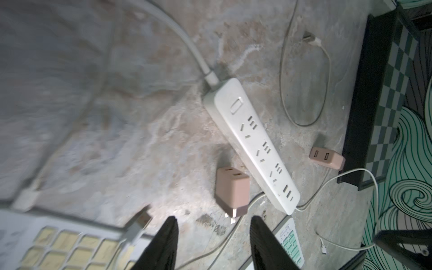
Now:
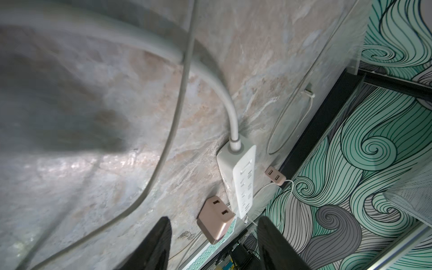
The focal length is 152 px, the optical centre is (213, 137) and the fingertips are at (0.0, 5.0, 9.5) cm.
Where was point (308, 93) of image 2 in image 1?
[309, 39]
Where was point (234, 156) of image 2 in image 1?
[214, 92]
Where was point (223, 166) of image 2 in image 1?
[212, 112]
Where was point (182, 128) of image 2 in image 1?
[148, 64]
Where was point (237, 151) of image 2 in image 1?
[216, 86]
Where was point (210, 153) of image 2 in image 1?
[194, 100]
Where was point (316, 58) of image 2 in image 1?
[293, 3]
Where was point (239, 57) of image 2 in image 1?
[183, 2]
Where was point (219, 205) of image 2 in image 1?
[231, 171]
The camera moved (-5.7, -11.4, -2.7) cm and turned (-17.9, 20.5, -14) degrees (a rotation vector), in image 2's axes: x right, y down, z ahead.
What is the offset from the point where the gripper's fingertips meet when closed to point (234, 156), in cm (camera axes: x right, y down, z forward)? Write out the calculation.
In image 1: (214, 92)
Lens distortion: small
Corrected for the turn = (214, 92) rotated by (17.9, -20.5, 14) degrees = (173, 23)
Shift in y = 23 − 156 = -133 px
Pixels from centre = 23 − 137 = -114 px
Depth = (focal length × move down − pixels from centre × move ahead) ÷ shift = (152 × (-11.4) − (-114) × (-2.7)) ÷ (-133) = (-1732.8 − 307.8) ÷ (-133) = -2040.6 ÷ (-133) = 15.3 cm
Right of the camera = (x − centre x) × depth ÷ focal length = (234 − 213) × 15.3 ÷ 152 = 2.1 cm
Down from the camera = (y − centre y) × depth ÷ focal length = (156 − 137) × 15.3 ÷ 152 = 1.9 cm
From the fingertips = (right, down, depth) − fingertips = (2.1, 1.9, 15.3) − (0.0, 5.0, 9.5) = (2.1, -3.1, 5.8) cm
Between the fingers? no
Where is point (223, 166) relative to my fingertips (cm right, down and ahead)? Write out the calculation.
In image 1: (212, 112)
Lens distortion: small
Corrected for the turn = (212, 112) rotated by (17.9, -20.5, 14) degrees = (166, 48)
Shift in y = 48 − 166 = -118 px
Pixels from centre = 48 − 137 = -89 px
Depth = (focal length × move down − pixels from centre × move ahead) ÷ shift = (152 × (-11.4) − (-89) × (-2.7)) ÷ (-118) = (-1732.8 − 240.3) ÷ (-118) = -1973.1 ÷ (-118) = 16.7 cm
Right of the camera ≈ 1.1 cm
Down from the camera ≈ 3.0 cm
From the fingertips = (right, down, depth) − fingertips = (1.1, 3.0, 16.7) − (0.0, 5.0, 9.5) = (1.1, -2.0, 7.2) cm
Between the fingers? no
